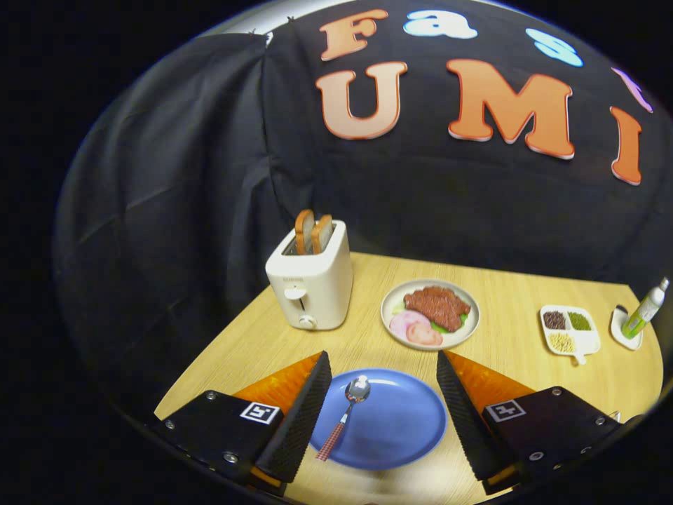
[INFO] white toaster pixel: (308,284)
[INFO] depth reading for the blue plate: 0.21 m
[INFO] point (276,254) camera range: 0.41 m
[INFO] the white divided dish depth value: 0.25 m
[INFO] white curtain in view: No
